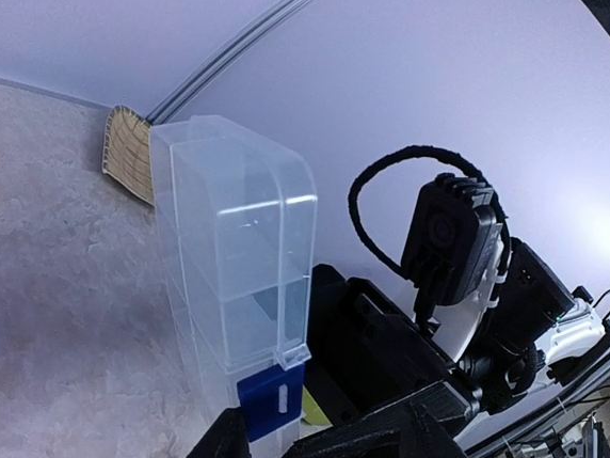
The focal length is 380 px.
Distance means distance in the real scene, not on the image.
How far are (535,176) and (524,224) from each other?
0.10 meters

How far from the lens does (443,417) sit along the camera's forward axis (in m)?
0.13

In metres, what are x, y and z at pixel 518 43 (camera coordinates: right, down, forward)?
(0.427, -0.378, 0.612)

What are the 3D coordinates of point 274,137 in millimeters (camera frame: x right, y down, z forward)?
(-61, -183, 740)

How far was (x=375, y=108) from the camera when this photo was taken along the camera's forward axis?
0.69 meters

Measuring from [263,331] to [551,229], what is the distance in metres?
0.73

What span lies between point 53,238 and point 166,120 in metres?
0.52

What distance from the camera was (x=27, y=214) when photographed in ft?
1.04

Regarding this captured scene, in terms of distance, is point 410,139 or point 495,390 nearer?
point 495,390

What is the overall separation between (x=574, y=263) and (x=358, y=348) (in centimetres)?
66.7

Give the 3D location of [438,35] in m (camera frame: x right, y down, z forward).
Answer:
(0.262, -0.386, 0.650)

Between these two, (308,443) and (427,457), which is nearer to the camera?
(427,457)

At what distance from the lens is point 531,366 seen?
225 mm

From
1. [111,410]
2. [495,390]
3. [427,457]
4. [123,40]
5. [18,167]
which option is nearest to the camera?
[427,457]

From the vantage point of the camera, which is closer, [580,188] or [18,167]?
[18,167]

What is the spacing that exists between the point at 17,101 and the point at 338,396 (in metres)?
0.52

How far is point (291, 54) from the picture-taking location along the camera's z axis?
720 millimetres

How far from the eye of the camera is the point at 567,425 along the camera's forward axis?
2.047 feet

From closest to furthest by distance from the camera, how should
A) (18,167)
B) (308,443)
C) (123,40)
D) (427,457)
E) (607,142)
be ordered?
(427,457) → (308,443) → (18,167) → (123,40) → (607,142)

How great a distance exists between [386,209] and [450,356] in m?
0.54

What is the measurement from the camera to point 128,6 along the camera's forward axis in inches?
18.24

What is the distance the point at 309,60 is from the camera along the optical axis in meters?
0.71

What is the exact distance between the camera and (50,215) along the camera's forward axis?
35.0 cm
